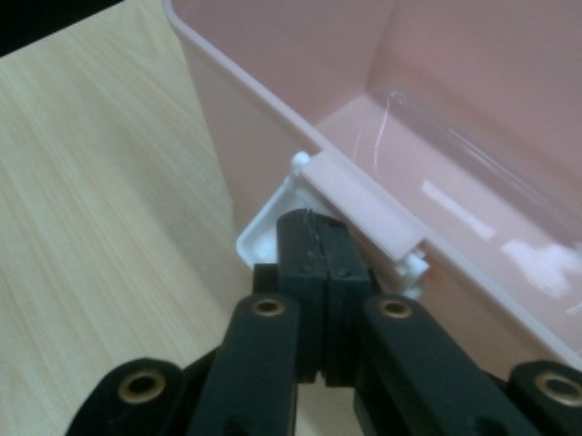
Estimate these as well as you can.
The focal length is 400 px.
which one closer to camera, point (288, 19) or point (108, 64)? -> point (288, 19)
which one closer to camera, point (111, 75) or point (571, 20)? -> point (571, 20)
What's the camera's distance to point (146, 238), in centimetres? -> 22.9
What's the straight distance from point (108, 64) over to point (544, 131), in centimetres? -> 29.8
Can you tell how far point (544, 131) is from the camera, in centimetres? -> 22.1
